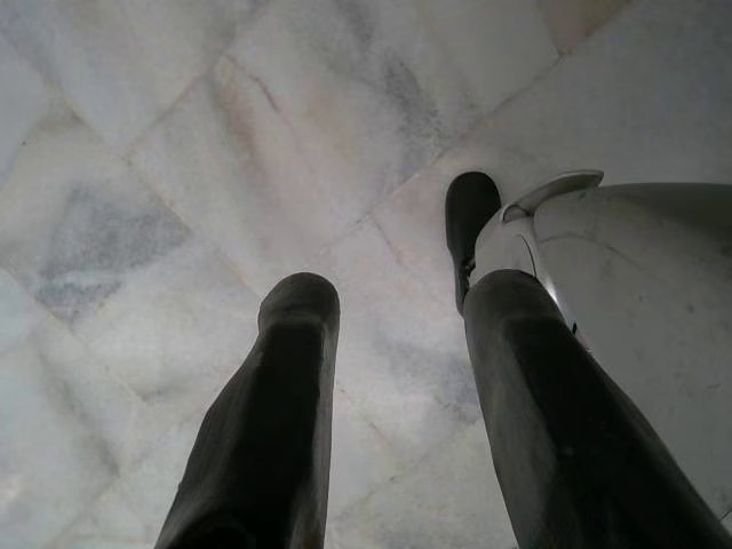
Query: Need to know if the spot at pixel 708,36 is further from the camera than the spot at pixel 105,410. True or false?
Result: False
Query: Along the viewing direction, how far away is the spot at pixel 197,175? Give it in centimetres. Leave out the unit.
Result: 60.9
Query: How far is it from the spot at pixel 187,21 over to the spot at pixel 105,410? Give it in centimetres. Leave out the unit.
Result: 54.9
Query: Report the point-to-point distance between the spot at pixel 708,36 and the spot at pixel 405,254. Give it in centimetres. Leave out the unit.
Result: 42.6
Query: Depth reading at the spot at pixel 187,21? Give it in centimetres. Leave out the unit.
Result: 57.6
